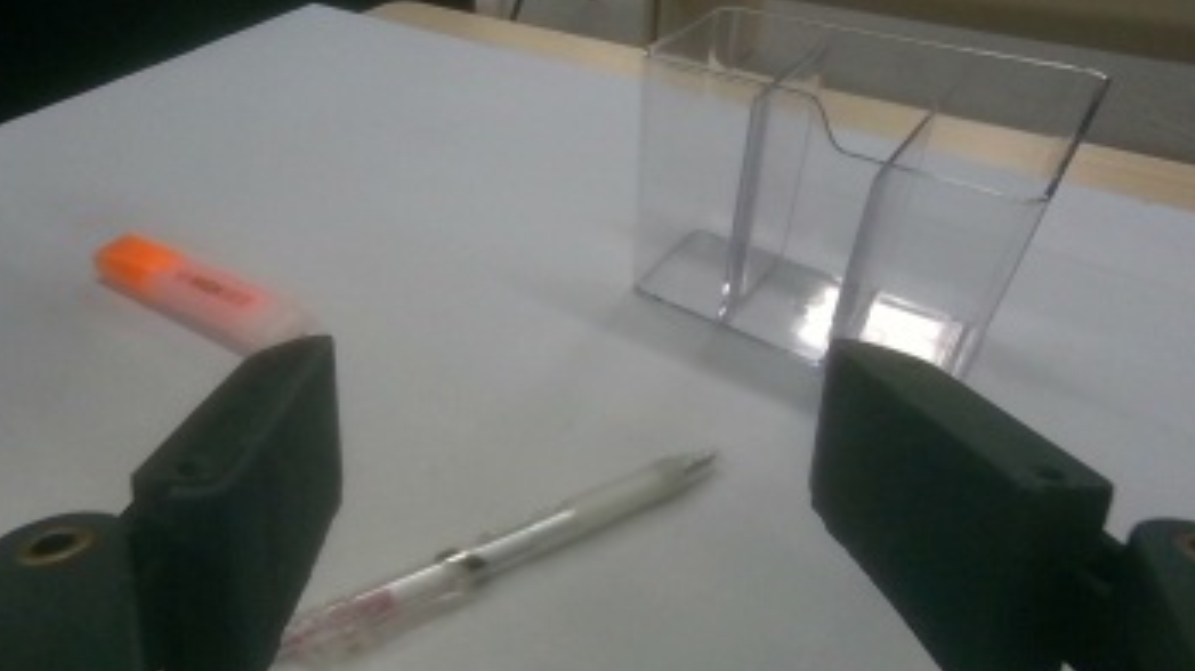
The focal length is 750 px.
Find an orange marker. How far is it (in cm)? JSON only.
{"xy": [244, 316], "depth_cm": 30.1}
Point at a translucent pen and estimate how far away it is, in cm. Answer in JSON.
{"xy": [340, 628], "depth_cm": 21.0}
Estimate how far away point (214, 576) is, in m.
0.066
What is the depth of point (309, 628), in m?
0.209
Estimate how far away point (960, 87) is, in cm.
25.0
